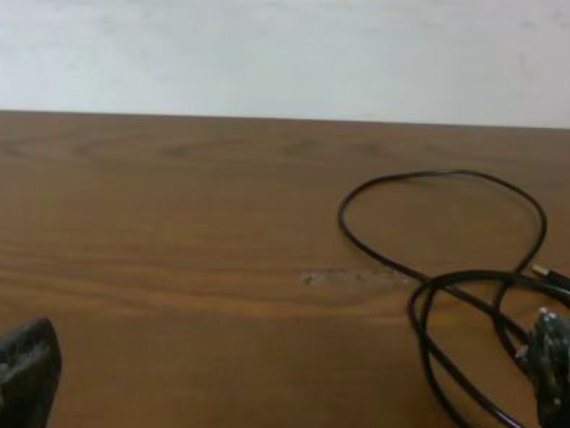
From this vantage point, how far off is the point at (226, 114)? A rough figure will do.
I'd estimate 60 centimetres.

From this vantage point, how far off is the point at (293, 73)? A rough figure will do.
I'd estimate 57 centimetres.

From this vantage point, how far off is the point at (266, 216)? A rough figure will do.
I'd estimate 42 centimetres.

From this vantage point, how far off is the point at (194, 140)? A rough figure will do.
I'd estimate 55 centimetres.

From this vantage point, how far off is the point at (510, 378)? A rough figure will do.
I'd estimate 29 centimetres.

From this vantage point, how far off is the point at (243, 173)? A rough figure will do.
I'd estimate 49 centimetres.

